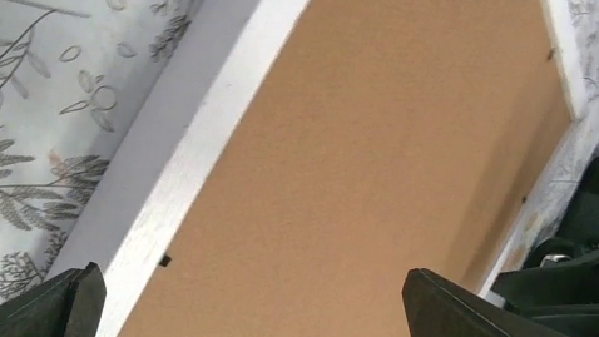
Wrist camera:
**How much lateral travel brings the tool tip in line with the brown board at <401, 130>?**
right 2.8 inches

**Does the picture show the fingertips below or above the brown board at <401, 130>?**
below

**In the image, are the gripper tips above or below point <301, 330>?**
above

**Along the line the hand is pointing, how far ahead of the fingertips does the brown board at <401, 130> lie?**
4.4 inches

